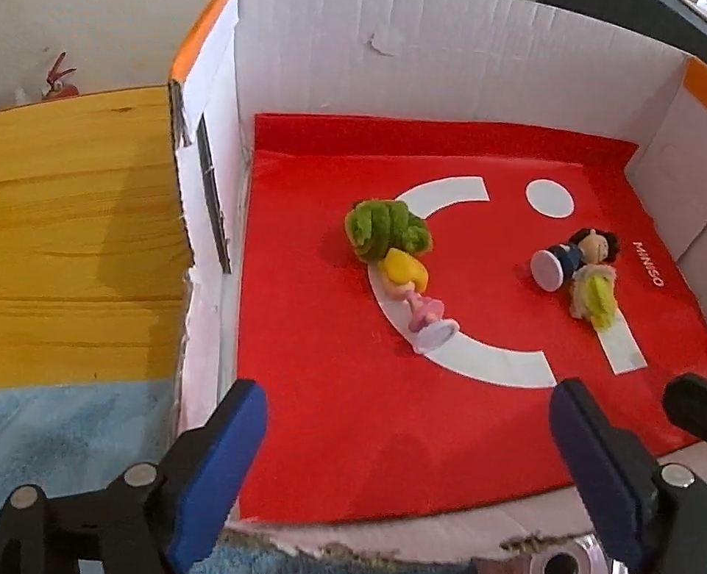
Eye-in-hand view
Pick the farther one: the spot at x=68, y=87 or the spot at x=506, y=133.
spot at x=68, y=87

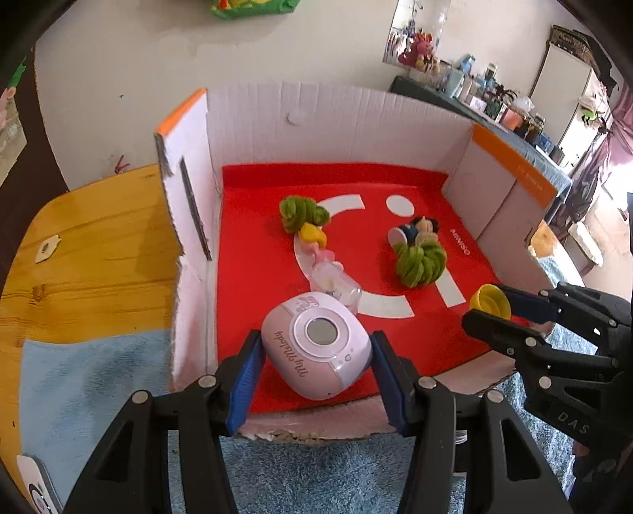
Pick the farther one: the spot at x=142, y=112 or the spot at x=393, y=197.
spot at x=142, y=112

